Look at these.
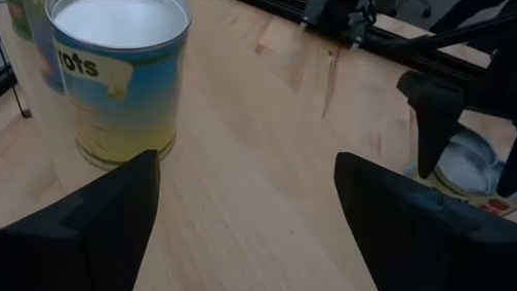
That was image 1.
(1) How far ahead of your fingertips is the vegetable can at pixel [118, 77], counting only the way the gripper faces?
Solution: roughly 5.8 cm
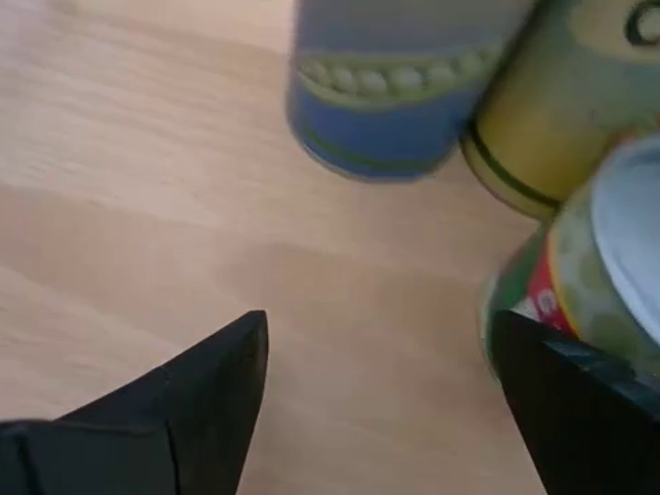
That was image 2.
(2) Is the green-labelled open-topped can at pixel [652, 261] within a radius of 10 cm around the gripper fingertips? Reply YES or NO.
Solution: YES
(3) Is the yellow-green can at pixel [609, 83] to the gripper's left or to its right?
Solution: right
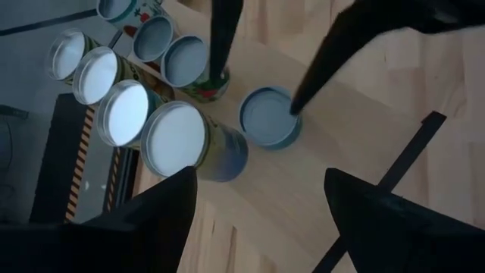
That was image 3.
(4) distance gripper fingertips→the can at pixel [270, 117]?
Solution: roughly 15.4 cm
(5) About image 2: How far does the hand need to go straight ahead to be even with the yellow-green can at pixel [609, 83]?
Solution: roughly 2.9 cm
